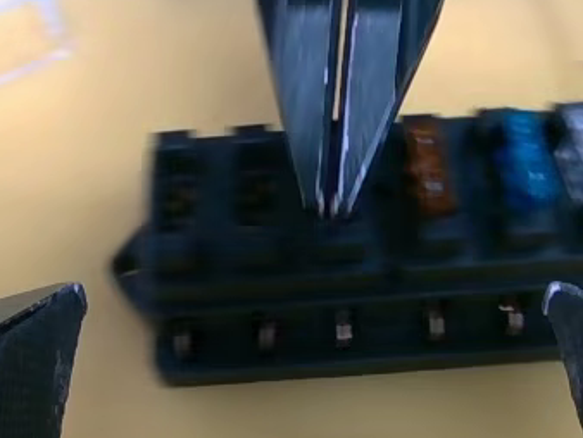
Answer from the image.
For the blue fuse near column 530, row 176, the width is 1.0 centimeters.
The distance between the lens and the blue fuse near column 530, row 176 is 12.4 centimeters.
